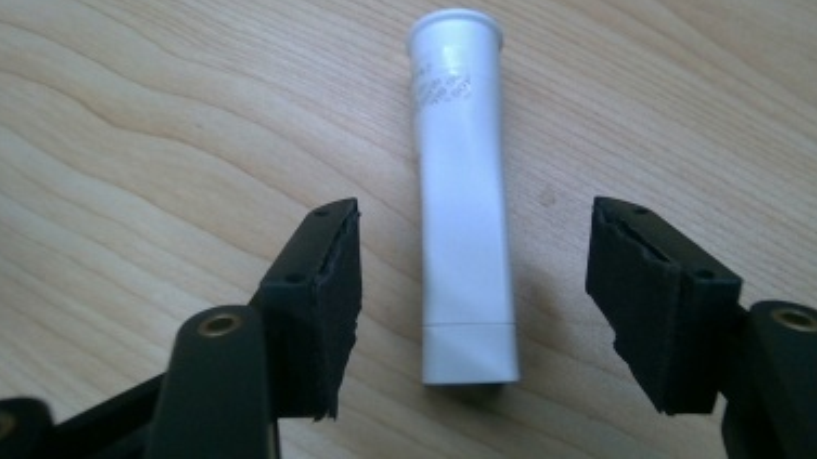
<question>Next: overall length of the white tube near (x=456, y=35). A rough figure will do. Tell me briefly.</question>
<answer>0.09m, roughly.</answer>
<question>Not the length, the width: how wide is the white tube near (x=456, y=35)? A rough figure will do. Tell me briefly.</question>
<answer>0.02m</answer>
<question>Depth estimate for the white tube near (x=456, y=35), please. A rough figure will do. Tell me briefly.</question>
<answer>Looks like 0.12m.</answer>
